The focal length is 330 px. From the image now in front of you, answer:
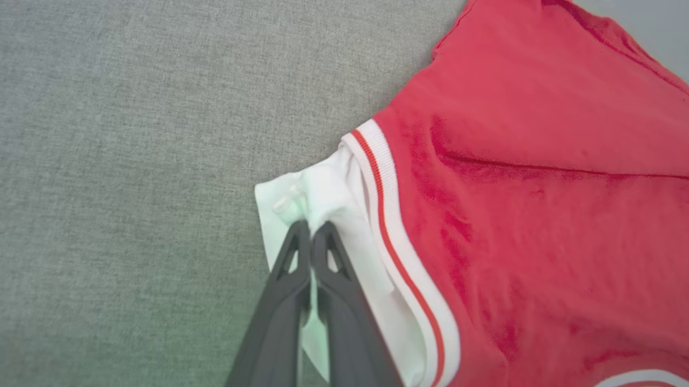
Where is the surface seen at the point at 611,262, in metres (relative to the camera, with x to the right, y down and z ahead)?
(0.160, 0.041, 0.205)

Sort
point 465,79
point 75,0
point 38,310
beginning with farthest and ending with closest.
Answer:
point 465,79, point 75,0, point 38,310

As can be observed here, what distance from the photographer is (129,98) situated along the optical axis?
0.434 feet

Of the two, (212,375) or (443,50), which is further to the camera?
(443,50)

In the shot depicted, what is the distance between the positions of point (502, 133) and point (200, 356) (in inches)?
7.27

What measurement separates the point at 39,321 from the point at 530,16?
34.7 centimetres

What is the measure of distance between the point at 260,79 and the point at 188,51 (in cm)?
3.7

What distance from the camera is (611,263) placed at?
0.205m

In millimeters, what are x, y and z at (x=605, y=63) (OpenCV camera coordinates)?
(215, -107, 272)

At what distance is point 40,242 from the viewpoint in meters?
0.109

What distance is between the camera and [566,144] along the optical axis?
20.5 centimetres

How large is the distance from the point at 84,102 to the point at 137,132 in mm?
26

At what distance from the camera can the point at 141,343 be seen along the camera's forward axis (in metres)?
0.114

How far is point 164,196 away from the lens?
0.127 metres

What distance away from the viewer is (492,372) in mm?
150

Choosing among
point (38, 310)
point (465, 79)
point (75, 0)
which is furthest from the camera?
point (465, 79)

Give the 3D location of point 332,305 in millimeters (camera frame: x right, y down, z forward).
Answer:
(-2, 24, 72)

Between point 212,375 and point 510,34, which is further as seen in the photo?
point 510,34

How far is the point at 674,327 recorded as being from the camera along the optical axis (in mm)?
197

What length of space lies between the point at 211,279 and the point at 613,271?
0.226 meters

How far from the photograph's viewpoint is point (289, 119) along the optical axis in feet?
0.505

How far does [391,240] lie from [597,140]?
0.534 ft

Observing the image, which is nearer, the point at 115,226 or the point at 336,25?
the point at 115,226
